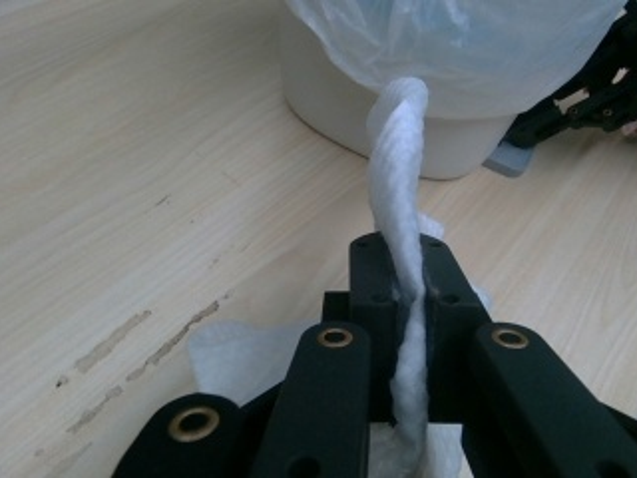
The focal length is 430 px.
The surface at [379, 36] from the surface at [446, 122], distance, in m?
My estimate is 0.085 meters.
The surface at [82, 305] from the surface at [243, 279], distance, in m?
My estimate is 0.090 meters.
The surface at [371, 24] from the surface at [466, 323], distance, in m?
My estimate is 0.169 meters.
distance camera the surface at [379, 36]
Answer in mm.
Estimated at 201 millimeters.
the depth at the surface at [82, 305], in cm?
Roughly 25.4 centimeters.
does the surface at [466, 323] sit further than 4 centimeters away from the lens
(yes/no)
yes
